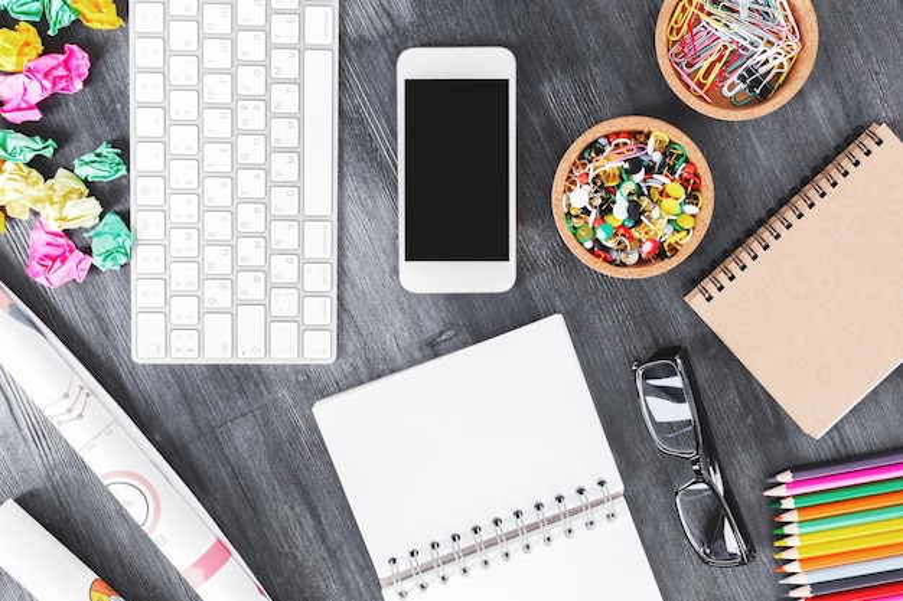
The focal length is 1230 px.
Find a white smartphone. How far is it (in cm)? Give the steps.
Pixel: (457, 170)
Edge pixels: (457, 49), (457, 291)
Apparent size = 291 − 49 = 242 px
Actual size ≈ 13.6 cm
Distance = focal length × actual size ÷ apparent size = 1230 × 13.6 ÷ 242 = 69.1 cm
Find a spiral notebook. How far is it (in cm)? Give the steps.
Pixel: (821, 287)
Edge pixels: (781, 405), (876, 126)
Apparent size = √((876 − 781)² + (405 − 126)²) = 295 px
Actual size ≈ 16.5 cm
Distance = focal length × actual size ÷ apparent size = 1230 × 16.5 ÷ 295 = 68.8 cm
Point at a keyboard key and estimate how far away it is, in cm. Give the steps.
Pixel: (318, 133)
Edge pixels: (318, 51), (318, 215)
Apparent size = 215 − 51 = 164 px
Actual size ≈ 9.2 cm
Distance = focal length × actual size ÷ apparent size = 1230 × 9.2 ÷ 164 = 69.0 cm
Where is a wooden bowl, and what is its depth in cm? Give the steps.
Pixel: (642, 264)
Edge pixels: (632, 277), (633, 116)
Apparent size = √((633 − 632)² + (277 − 116)²) = 161 px
Actual size ≈ 8.8 cm
Distance = focal length × actual size ÷ apparent size = 1230 × 8.8 ÷ 161 = 67.2 cm
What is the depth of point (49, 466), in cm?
71.1
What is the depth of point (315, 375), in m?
0.706
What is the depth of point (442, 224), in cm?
68.8
